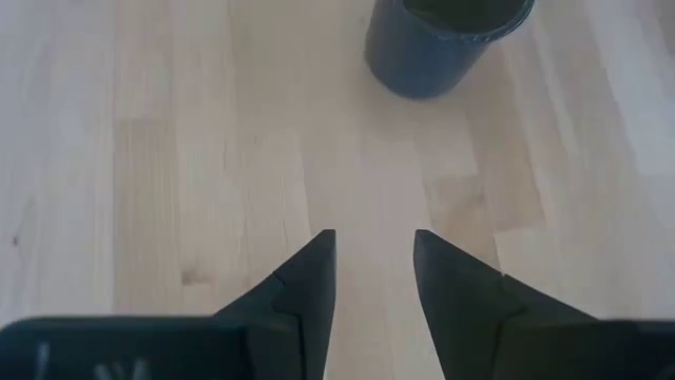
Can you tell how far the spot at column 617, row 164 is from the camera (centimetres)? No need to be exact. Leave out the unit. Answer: 29
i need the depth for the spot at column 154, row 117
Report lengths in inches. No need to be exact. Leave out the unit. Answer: 10
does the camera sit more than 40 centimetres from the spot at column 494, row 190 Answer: No
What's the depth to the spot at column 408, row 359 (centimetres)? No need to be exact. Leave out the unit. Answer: 24
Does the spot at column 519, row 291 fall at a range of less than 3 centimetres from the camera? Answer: No
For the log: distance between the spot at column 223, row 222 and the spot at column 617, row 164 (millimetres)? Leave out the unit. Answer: 329
